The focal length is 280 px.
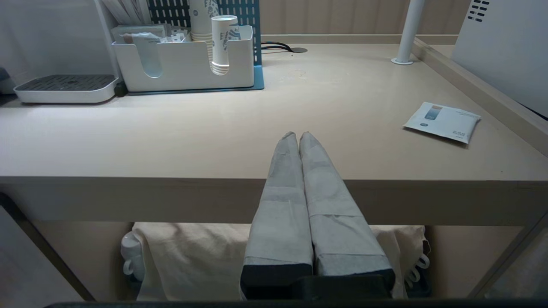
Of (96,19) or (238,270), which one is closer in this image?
(96,19)

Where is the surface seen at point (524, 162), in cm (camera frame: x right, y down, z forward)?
(36.0, 0.7, 39.2)

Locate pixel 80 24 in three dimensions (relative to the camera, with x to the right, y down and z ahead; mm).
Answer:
(-390, -273, 565)

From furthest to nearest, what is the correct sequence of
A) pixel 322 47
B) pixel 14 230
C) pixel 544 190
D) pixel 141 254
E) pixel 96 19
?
pixel 322 47, pixel 141 254, pixel 96 19, pixel 14 230, pixel 544 190

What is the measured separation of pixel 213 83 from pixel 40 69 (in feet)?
1.267

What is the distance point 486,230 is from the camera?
51.2cm

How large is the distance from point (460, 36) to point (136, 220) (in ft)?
2.634

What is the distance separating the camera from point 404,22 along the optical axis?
0.888 meters

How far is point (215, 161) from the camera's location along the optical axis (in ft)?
1.333

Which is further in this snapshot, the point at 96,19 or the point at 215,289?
the point at 215,289

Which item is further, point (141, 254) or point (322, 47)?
point (322, 47)

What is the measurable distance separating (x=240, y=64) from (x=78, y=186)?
36.9 cm

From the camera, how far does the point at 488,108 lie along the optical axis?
515 mm

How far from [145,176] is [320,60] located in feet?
1.915

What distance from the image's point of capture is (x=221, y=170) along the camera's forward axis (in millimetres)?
387

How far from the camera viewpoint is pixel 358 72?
0.697m

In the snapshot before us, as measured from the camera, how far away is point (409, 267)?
67.6cm

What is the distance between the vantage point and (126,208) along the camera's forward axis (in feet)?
1.386

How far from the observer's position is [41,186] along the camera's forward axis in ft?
1.328

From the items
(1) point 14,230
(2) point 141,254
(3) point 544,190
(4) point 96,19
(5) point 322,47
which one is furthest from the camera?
(5) point 322,47

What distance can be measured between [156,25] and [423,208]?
597 mm

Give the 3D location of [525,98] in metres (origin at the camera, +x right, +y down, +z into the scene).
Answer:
(0.465, -0.109, 0.505)

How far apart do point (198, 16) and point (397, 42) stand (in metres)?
0.654
